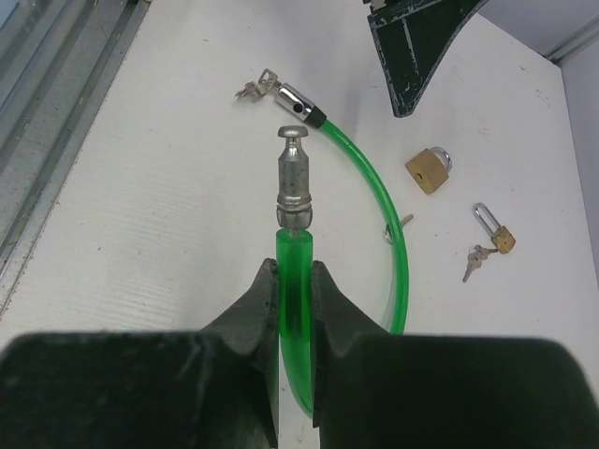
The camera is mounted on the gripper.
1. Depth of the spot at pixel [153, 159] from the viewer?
About 32.1 cm.
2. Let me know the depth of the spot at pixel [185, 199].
About 32.2 cm.
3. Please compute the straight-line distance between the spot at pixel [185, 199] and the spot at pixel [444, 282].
About 29.9 cm.
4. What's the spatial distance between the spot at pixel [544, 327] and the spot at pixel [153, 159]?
About 51.0 cm.
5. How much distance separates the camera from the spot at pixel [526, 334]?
About 45.2 cm.
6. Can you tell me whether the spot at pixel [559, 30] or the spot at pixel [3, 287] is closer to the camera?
The spot at pixel [3, 287].
